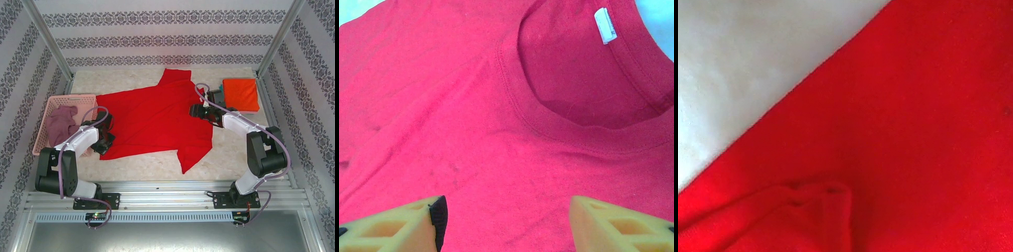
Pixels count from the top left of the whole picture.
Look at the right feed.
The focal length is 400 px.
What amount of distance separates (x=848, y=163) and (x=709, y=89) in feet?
0.133

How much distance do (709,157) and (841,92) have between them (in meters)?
0.039

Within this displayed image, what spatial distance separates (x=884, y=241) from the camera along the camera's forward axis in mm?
110

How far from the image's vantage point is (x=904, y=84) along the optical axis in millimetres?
104

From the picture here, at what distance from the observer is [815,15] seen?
0.099 m

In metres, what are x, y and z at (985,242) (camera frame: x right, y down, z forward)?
(0.040, 0.034, 0.113)

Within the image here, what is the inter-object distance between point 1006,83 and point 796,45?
0.055 m

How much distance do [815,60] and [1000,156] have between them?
57 millimetres

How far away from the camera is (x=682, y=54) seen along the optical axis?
3.85 inches

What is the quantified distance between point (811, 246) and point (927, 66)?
0.188 feet

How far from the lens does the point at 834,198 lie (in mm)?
105

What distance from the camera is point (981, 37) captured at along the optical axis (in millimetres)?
104

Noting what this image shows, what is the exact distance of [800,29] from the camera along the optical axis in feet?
0.325

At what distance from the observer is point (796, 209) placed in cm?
10.5

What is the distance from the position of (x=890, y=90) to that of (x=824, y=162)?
0.026 metres

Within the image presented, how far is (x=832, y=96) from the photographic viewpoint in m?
0.103

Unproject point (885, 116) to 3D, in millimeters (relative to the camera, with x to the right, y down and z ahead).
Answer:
(10, -2, 105)

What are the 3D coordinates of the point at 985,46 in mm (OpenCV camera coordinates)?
(36, -20, 104)
